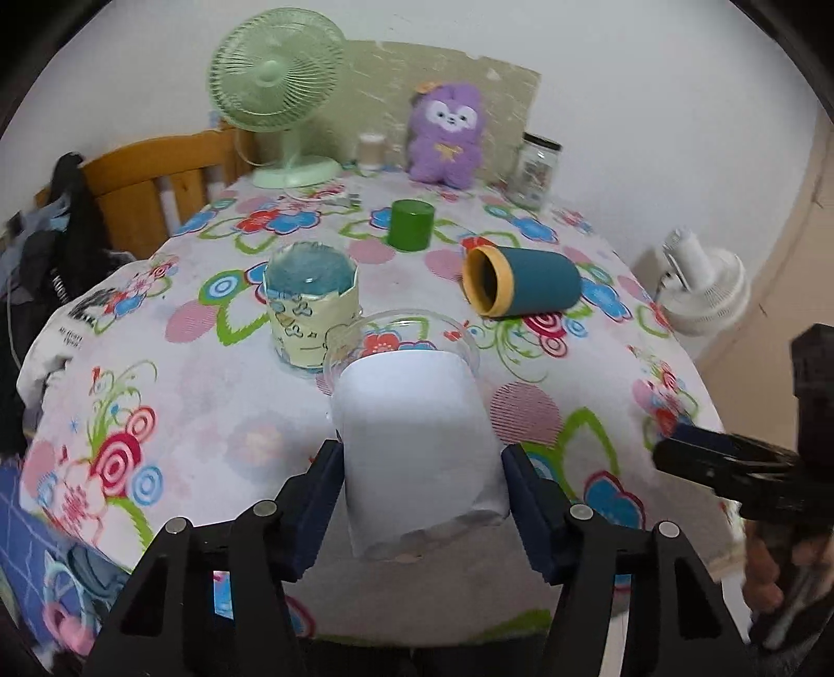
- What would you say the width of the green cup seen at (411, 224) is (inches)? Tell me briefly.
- About 1.9 inches across.
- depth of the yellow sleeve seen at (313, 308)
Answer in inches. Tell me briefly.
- 7.0 inches.
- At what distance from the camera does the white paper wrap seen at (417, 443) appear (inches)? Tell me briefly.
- Approximately 4.1 inches.
